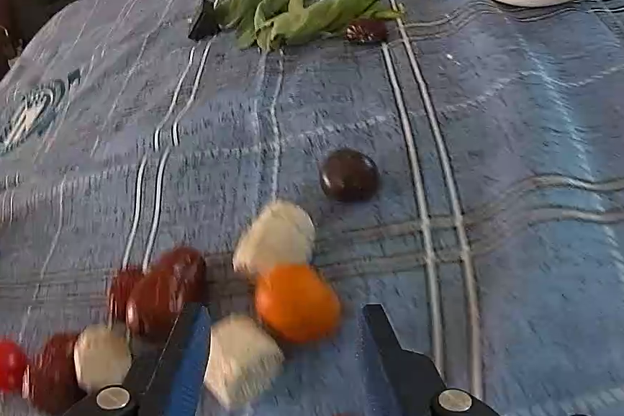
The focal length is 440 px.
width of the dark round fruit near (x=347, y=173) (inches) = 1.0
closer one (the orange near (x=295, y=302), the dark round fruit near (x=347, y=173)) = orange
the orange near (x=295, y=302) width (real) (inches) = 1.2
